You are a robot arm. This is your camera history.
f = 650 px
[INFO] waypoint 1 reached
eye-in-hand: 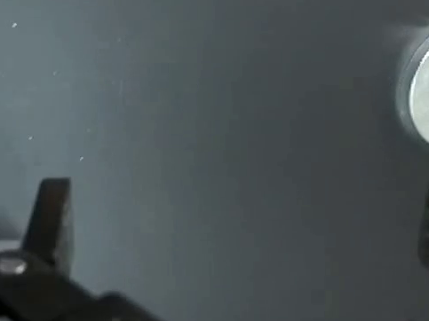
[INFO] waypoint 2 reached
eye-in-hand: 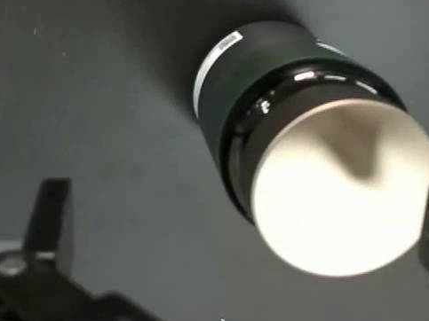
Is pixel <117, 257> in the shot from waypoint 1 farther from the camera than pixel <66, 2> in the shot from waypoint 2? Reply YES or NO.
YES

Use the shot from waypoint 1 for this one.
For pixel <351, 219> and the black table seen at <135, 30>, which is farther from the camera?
pixel <351, 219>

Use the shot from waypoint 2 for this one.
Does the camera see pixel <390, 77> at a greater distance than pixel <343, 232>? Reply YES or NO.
YES

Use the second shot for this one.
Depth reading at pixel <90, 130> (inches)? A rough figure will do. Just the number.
12

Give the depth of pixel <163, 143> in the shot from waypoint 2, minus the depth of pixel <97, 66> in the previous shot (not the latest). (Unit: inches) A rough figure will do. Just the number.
-13

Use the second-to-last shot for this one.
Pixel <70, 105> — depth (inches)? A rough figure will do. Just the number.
25

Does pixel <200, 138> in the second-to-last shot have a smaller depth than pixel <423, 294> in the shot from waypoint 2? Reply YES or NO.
NO

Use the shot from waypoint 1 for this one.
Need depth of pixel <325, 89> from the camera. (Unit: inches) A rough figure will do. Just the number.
28

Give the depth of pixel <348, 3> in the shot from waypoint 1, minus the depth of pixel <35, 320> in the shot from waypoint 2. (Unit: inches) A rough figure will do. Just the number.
23

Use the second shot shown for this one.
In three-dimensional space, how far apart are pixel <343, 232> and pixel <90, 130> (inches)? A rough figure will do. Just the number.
6

